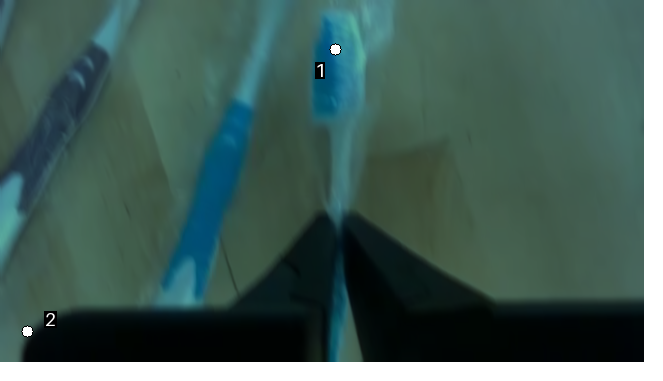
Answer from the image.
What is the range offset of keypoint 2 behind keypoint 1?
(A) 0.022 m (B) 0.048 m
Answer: (A) 0.022 m
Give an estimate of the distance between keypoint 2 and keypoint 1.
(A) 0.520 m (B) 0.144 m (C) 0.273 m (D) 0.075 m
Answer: (B) 0.144 m
